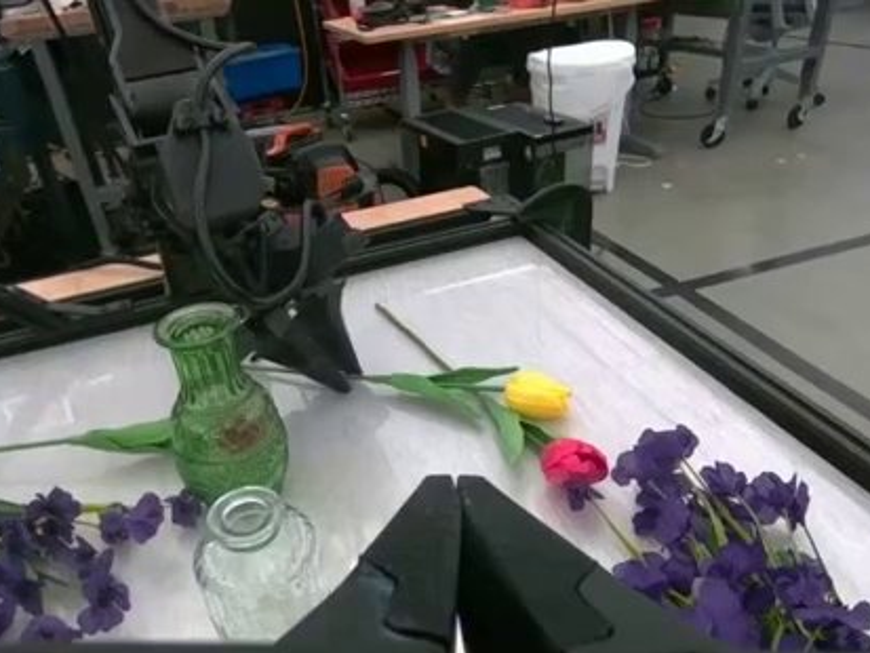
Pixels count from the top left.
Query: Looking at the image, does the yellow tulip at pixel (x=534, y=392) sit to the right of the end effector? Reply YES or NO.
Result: YES.
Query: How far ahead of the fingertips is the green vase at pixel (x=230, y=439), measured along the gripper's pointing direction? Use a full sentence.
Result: Along where the gripper points, the separation between its tips and the green vase at pixel (x=230, y=439) is 277 millimeters.
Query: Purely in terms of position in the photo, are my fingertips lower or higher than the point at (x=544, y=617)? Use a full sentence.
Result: In the photo, the fingertips appear higher than the point at (x=544, y=617).
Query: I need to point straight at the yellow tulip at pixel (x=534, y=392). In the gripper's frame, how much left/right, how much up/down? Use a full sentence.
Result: The sideways and vertical offset from the gripper's axis to the yellow tulip at pixel (x=534, y=392) is 87 millimeters to the right and 122 millimeters down.
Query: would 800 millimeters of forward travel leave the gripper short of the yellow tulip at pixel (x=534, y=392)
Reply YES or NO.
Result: NO.
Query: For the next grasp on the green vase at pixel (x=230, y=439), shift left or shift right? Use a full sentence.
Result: From the hand's current position, the green vase at pixel (x=230, y=439) is to the left.
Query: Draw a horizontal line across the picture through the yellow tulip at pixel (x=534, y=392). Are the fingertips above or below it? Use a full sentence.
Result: The fingertips appear below the yellow tulip at pixel (x=534, y=392) in the picture.
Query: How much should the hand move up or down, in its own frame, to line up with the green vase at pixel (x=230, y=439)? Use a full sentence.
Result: In the tool frame, the vertical correction needed to align with the green vase at pixel (x=230, y=439) is 121 millimeters down.
